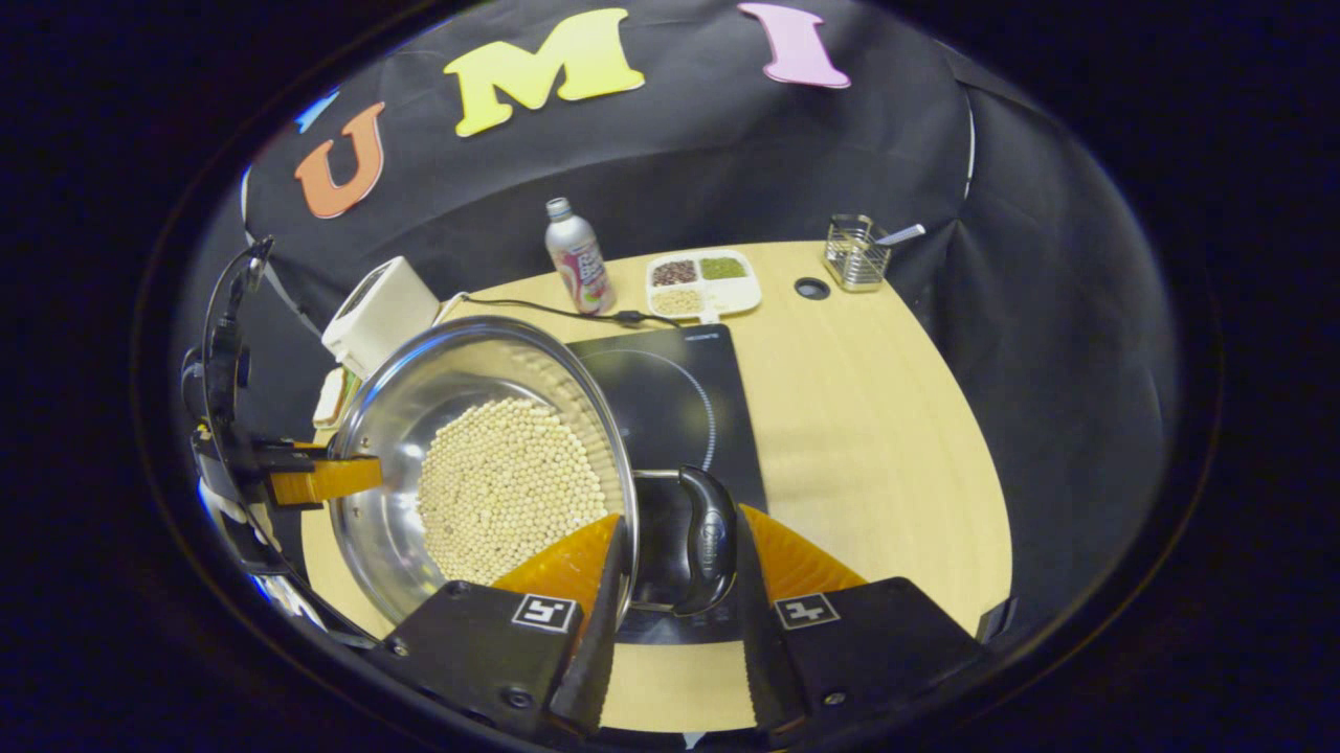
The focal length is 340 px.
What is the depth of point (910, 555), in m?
0.22
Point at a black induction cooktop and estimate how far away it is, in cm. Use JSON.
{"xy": [667, 372], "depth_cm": 34.1}
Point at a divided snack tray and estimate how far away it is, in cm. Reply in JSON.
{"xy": [733, 294], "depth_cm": 45.1}
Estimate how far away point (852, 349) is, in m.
0.38
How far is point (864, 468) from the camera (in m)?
0.29
